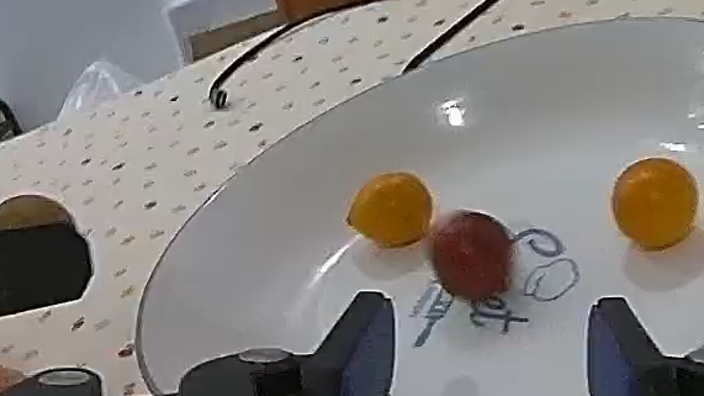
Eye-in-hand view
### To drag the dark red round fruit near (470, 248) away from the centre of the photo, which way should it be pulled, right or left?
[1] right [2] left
[1] right

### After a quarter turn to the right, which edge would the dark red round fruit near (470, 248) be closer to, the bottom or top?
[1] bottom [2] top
[1] bottom

